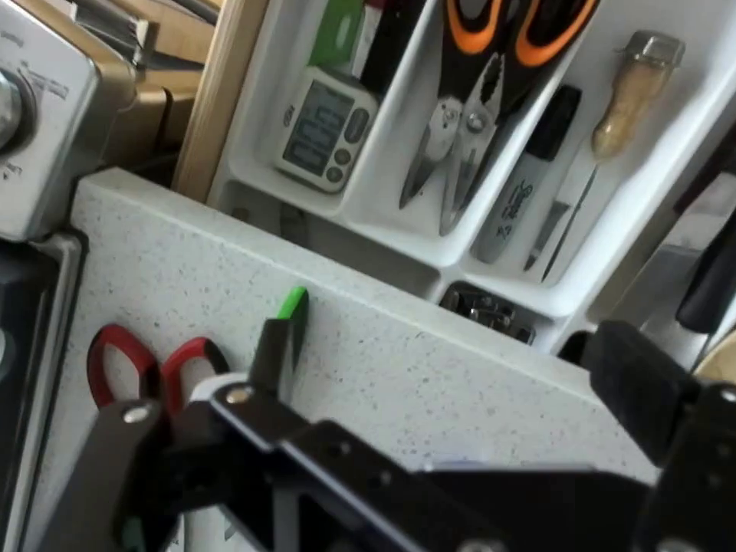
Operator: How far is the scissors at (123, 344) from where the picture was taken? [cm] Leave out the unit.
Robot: 33.0
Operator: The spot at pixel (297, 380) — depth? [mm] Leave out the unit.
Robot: 334
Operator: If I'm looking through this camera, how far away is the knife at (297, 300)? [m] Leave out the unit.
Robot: 0.302
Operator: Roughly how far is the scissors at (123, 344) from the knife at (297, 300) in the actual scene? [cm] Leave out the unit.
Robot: 11.6
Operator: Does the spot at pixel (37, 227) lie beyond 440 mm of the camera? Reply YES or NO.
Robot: NO
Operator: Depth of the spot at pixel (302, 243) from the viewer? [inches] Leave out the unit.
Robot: 17.2
